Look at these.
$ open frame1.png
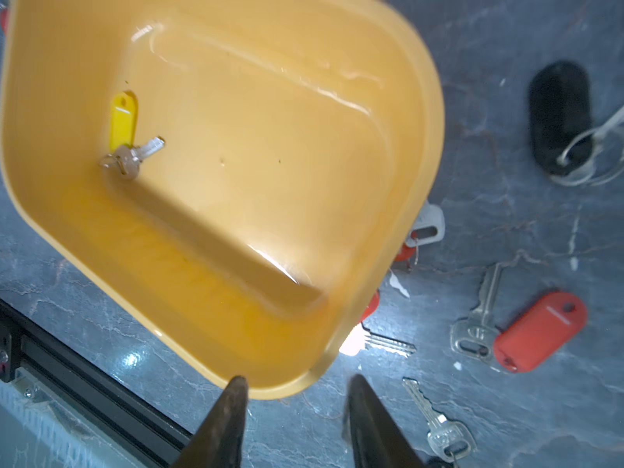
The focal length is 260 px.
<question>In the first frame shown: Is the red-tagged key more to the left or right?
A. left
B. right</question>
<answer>B.</answer>
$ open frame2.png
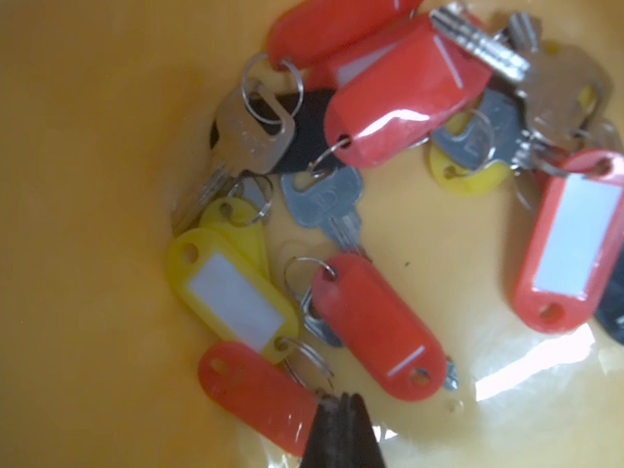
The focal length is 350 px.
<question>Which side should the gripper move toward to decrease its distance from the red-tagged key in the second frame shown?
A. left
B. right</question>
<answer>B.</answer>
